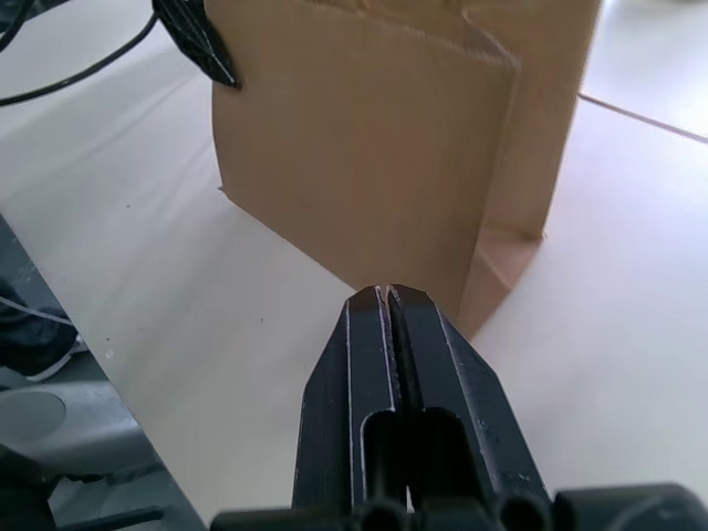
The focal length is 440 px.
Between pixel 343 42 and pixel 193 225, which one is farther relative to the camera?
pixel 193 225

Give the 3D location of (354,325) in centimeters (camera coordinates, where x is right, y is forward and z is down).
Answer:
(0.1, 7.6, 1.1)

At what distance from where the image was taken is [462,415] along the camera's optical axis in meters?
0.061

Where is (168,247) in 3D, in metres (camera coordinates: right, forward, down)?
(-0.117, 0.282, -0.012)

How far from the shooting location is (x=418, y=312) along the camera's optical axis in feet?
0.254

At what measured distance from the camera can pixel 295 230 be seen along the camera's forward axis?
25.0 centimetres

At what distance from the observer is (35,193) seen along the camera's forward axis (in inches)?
13.39

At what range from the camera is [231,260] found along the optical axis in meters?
0.266

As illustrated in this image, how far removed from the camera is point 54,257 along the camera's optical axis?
0.296 metres

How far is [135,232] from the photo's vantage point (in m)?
0.295

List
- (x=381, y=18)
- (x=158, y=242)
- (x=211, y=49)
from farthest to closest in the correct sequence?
(x=158, y=242), (x=211, y=49), (x=381, y=18)

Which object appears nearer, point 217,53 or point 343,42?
point 343,42

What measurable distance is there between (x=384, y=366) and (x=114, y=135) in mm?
382

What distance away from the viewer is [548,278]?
0.729 feet

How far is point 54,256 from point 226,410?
183mm

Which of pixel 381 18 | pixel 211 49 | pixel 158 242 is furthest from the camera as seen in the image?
pixel 158 242

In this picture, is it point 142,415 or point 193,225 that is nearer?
point 142,415

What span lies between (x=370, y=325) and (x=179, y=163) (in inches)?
11.85

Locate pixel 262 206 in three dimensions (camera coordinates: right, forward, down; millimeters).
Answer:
(-51, 262, -35)

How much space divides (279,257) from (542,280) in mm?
147

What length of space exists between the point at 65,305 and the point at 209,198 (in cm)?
11.2

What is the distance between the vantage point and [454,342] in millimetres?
72
